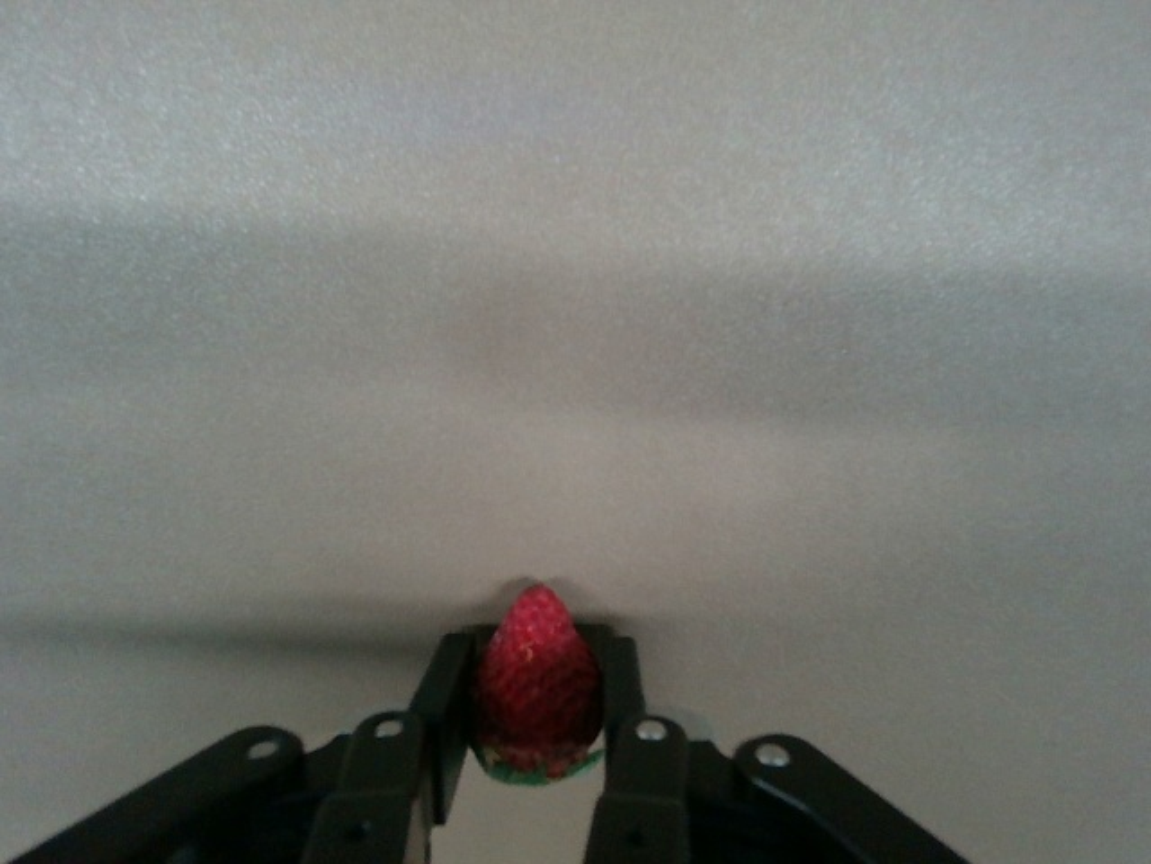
Query: How wide does the strawberry measure? No need to be exact. Say it as you would aloud.
Result: three centimetres
Query: What's the camera depth reading for the strawberry? No need to be exact. Say it as you would aloud.
Result: fourteen centimetres
Query: Please estimate the real-world length of the strawberry, taking its longest visible dimension. No need to be exact. Say it as you would aloud.
Result: four centimetres
